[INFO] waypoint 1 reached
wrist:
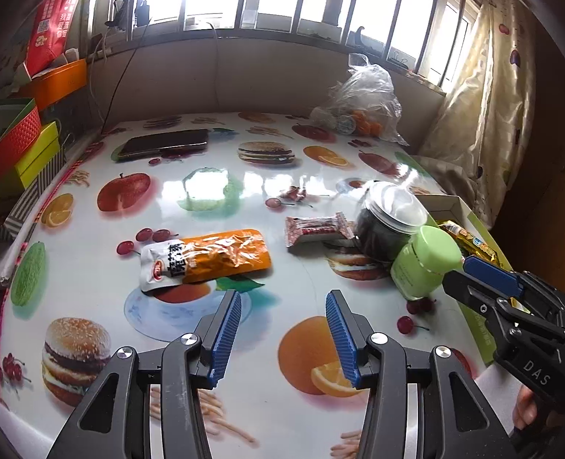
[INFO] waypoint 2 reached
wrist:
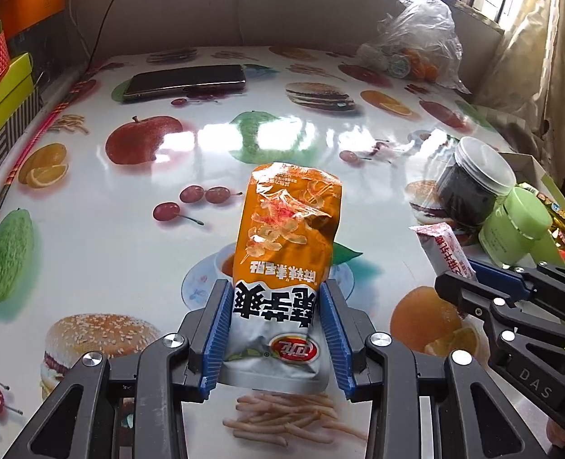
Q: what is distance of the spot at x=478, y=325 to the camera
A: ~17 cm.
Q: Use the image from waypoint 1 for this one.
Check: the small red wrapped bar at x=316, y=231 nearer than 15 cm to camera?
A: No.
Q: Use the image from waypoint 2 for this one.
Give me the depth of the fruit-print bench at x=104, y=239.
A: ~17 cm.
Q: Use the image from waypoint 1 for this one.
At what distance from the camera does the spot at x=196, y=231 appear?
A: ~22 cm.
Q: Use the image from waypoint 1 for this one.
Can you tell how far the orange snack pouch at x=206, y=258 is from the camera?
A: ~19 cm.
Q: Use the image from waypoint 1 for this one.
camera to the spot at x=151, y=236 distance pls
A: ~21 cm.
